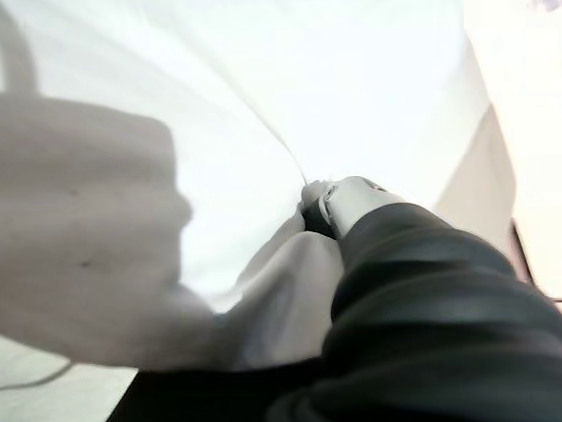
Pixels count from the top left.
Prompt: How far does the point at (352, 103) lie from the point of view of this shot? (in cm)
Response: 35.0

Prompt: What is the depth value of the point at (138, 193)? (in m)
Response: 0.160

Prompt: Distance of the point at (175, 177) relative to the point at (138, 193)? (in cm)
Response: 2.4

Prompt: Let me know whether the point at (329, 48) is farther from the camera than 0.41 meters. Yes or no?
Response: No.

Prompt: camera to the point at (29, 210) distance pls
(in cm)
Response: 12.9

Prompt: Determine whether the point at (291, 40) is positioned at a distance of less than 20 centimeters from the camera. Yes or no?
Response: No.

